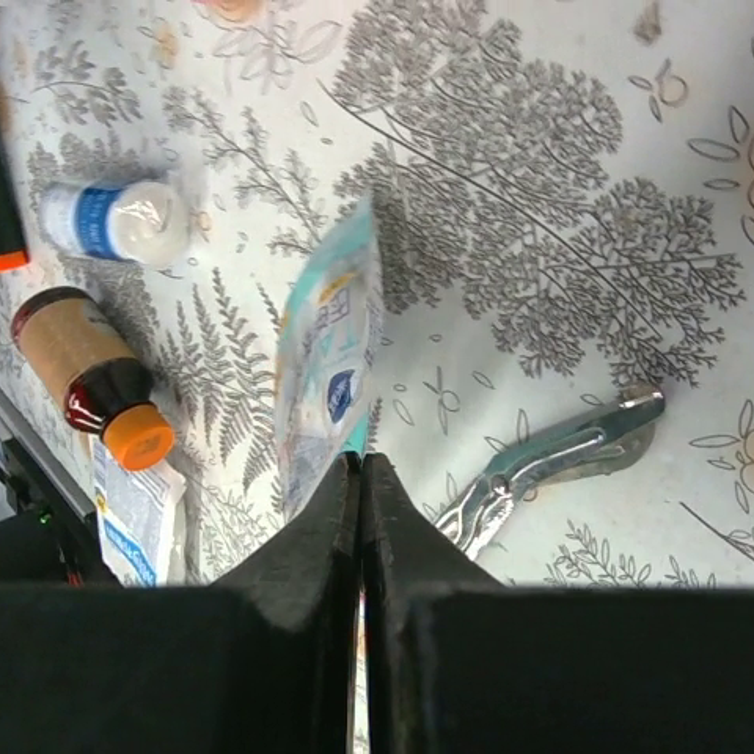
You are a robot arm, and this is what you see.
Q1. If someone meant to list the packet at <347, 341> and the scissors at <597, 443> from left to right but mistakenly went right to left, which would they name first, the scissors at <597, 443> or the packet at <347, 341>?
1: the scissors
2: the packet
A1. 1

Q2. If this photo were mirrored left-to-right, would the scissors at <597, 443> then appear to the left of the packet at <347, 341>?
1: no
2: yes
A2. 2

